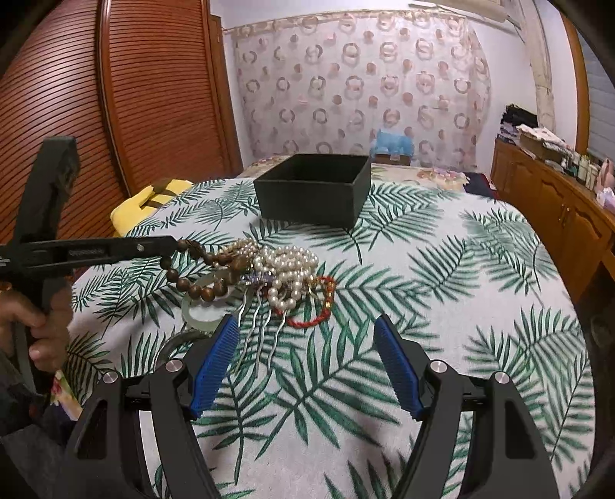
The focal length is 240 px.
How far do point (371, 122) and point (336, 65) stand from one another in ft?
1.985

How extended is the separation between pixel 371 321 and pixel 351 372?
0.045 meters

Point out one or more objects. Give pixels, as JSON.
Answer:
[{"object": "pale green bangle", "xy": [202, 307]}]

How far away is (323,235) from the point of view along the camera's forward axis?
0.886ft

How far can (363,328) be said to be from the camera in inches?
6.65

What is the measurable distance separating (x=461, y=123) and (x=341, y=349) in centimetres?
218.3

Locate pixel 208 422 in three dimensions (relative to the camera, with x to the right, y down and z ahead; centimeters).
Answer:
(-6.5, 10.7, 11.9)

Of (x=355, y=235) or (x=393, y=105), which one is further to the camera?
(x=393, y=105)

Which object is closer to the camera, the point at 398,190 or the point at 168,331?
the point at 168,331

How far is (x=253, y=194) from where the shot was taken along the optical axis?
0.396 metres

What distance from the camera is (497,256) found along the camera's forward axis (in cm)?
20.5

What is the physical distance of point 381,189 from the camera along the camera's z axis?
355 millimetres

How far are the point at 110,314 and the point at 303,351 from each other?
0.743ft

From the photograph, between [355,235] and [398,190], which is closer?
[355,235]

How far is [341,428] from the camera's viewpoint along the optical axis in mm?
113

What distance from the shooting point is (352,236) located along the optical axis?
0.860 ft

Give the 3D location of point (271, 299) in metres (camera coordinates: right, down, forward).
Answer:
(-0.027, 0.032, 0.181)

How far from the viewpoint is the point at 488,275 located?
18.7 centimetres
